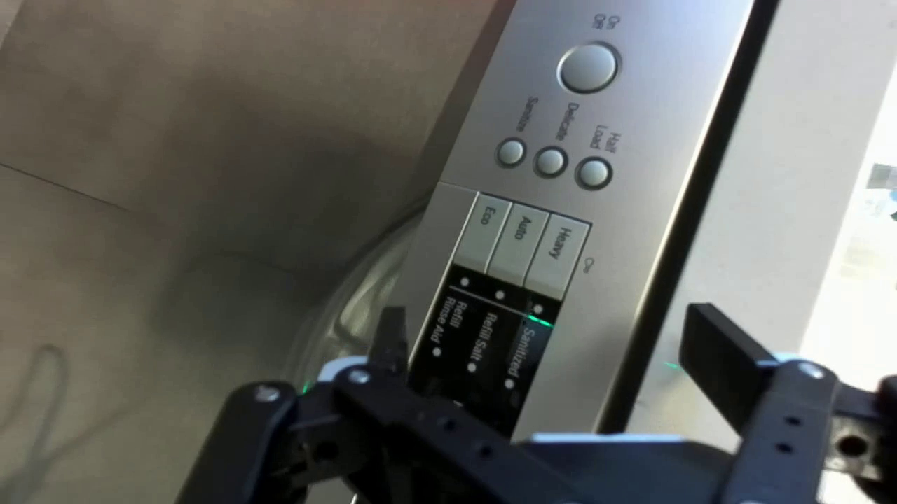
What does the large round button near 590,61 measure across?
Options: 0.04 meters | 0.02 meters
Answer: 0.02 meters
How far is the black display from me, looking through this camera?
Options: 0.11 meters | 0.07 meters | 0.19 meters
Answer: 0.19 meters
